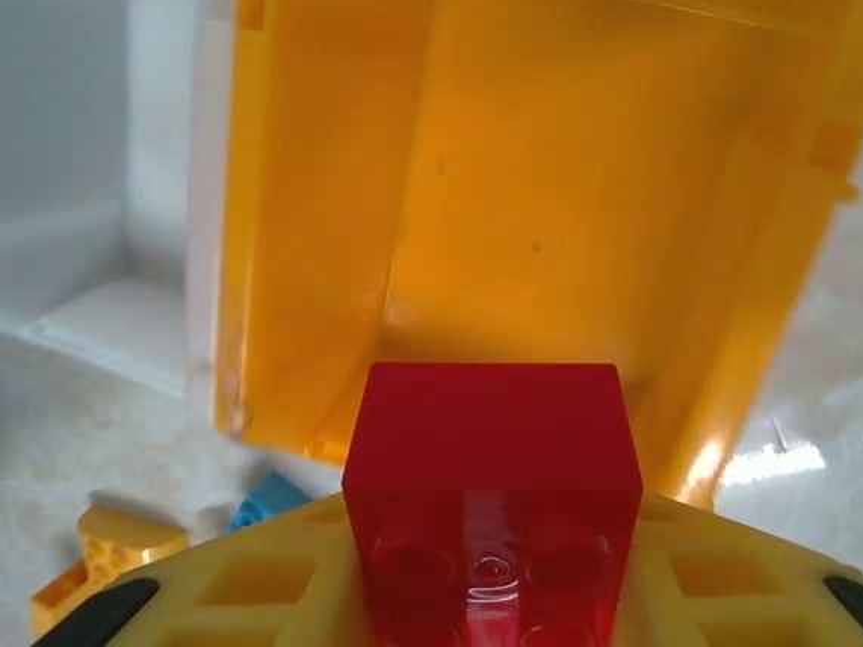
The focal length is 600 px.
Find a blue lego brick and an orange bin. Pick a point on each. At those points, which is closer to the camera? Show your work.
Blue lego brick: at (274, 496), depth ≈ 25.9 cm
Orange bin: at (535, 141), depth ≈ 18.6 cm
Depths: 18.6 < 25.9
Closer to the camera: orange bin
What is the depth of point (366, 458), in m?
0.067
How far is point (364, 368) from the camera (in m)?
0.211
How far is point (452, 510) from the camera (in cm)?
6.5
